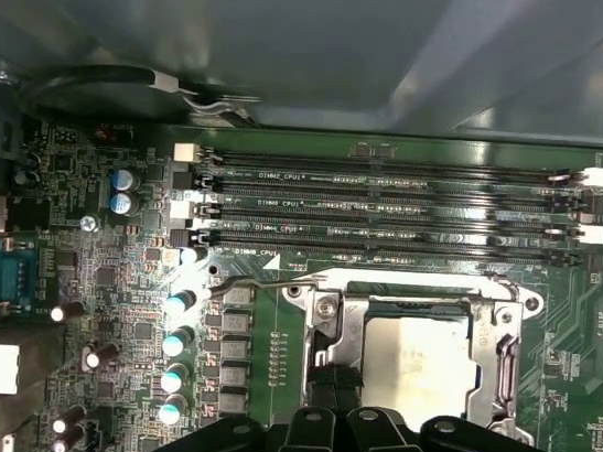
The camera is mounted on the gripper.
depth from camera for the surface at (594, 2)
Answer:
6.6 cm.
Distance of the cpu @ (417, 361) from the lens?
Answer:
16.6 cm.
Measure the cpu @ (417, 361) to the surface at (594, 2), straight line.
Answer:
13.2 cm.
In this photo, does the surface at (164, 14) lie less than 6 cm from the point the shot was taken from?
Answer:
No.
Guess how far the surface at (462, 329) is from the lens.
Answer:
16.6 cm.
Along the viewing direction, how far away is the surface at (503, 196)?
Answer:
16.9 cm.
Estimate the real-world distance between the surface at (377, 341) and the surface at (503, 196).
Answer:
7.5 cm.
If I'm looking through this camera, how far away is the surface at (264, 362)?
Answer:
17.5 cm.
